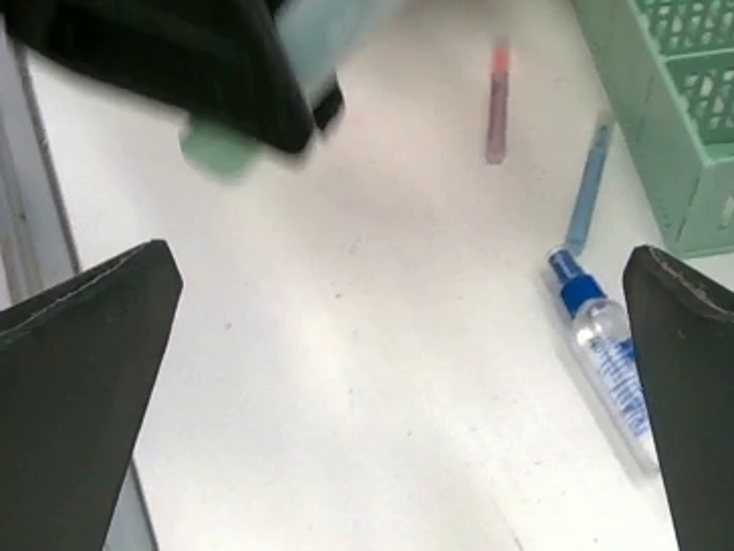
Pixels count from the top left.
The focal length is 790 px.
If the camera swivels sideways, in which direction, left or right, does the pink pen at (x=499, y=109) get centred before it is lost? right
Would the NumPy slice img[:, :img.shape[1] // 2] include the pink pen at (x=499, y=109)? no
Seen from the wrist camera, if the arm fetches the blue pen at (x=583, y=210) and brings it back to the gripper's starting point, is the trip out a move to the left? no
